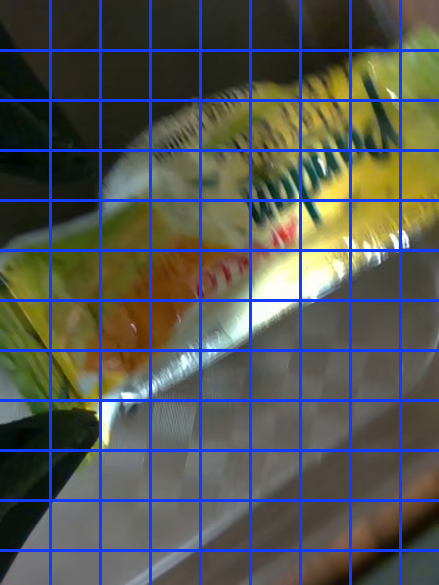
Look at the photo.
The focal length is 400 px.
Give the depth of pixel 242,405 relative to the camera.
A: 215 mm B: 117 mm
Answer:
B
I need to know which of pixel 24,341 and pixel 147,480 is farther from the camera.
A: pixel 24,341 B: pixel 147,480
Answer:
B
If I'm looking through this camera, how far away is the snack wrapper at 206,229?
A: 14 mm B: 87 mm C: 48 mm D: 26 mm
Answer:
B
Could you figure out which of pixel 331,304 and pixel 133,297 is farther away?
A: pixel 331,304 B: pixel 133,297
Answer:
A
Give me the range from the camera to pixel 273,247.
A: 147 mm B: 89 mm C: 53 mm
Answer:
B
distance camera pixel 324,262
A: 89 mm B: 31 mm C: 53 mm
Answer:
A
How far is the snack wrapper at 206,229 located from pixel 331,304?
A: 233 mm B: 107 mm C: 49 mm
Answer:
C
